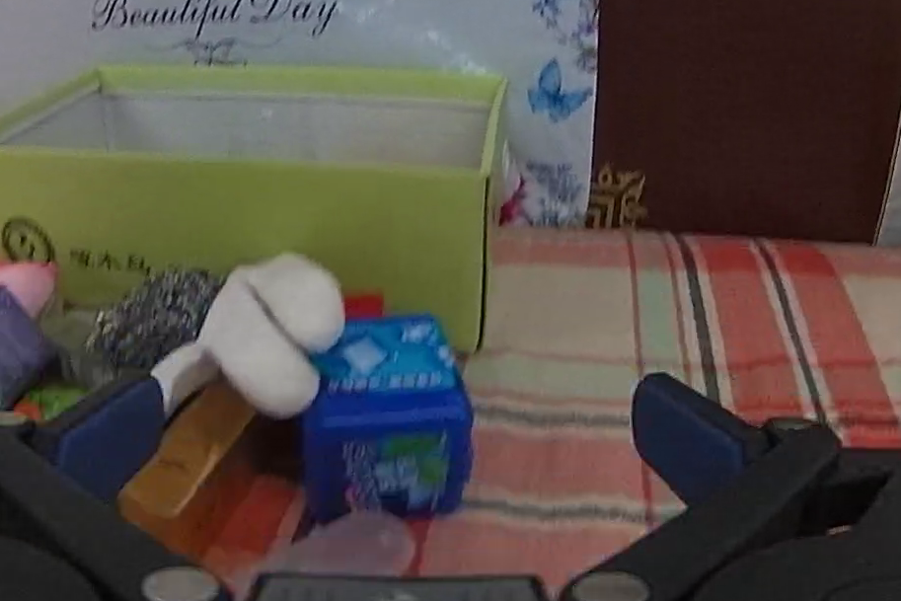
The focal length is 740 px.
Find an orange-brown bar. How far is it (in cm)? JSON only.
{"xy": [191, 458], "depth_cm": 22.6}
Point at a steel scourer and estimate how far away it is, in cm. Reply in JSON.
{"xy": [157, 315], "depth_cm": 25.8}
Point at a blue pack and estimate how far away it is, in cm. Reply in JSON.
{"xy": [394, 418], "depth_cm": 21.8}
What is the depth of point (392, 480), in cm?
22.6
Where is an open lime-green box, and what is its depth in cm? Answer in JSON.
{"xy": [226, 191], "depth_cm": 30.7}
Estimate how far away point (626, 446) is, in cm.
27.1
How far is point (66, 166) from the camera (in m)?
0.32
